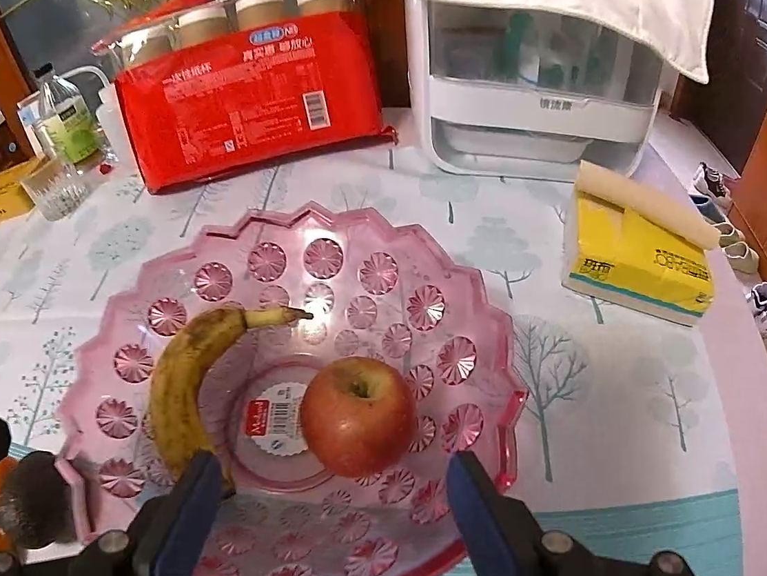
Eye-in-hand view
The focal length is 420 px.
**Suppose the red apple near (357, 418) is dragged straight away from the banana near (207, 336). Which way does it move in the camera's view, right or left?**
right

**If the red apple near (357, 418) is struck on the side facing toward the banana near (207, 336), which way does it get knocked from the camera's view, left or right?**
right

